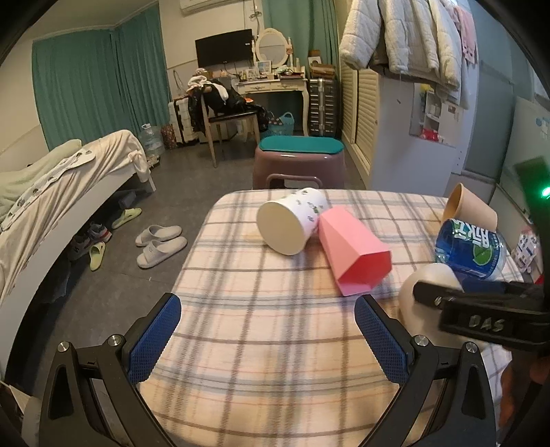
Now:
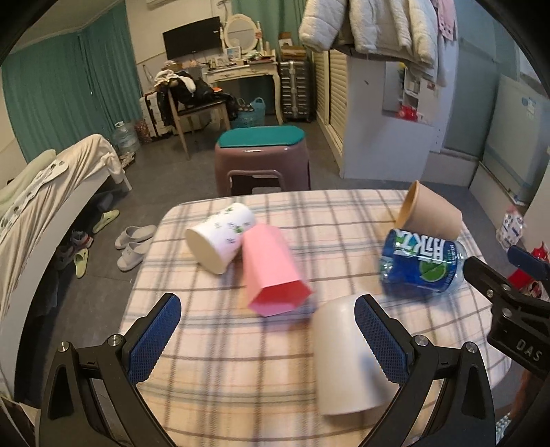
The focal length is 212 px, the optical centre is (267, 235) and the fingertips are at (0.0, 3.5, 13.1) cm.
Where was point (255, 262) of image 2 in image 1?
[344, 236]
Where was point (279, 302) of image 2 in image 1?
[357, 282]
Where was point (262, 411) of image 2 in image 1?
[347, 396]
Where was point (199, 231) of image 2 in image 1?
[282, 204]
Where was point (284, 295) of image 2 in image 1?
[364, 274]
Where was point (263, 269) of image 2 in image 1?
[355, 241]
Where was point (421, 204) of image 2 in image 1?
[466, 203]
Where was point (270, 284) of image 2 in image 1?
[368, 252]
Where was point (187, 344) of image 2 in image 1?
[258, 326]
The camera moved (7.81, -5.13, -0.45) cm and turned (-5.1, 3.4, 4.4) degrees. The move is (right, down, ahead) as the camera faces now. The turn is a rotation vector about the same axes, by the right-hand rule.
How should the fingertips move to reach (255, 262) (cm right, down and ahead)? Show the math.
Same point in image 1: (344, 236)
Lens distortion: small
Without the rotation = (344, 236) rotated by (5.1, -3.4, -4.4) degrees = (330, 212)
Parallax in x = 330 - 255 = 75 px
Pixels from centre = 330 - 267 = 63 px
Depth = (focal length × move right - pixels from centre × move ahead) / parallax = (212 × 7.81 - 63 × (-0.45)) / 75 = (1655.72 - (-28.35)) / 75 = 1684.07 / 75 = 22.5 cm
Right of the camera = (x - centre x) × depth / focal length = (255 - 267) × 22.5 / 212 = -1.3 cm
Down from the camera = (y - centre y) × depth / focal length = (262 - 235) × 22.5 / 212 = 2.9 cm
Offset = (right, down, depth) - fingertips = (-1.3, 2.9, 22.5) - (0.0, 3.5, 13.1) = (-1.3, -0.6, 9.4) cm
Between the fingers? no
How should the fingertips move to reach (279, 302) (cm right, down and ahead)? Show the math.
Same point in image 1: (357, 282)
Lens distortion: too large to triangulate
Depth by eye ≈ 21.0 cm
Right of the camera ≈ 1.3 cm
Down from the camera ≈ 6.9 cm
Offset = (right, down, depth) - fingertips = (1.3, 6.9, 21.0) - (0.0, 3.5, 13.1) = (1.3, 3.4, 7.9) cm
Between the fingers? no
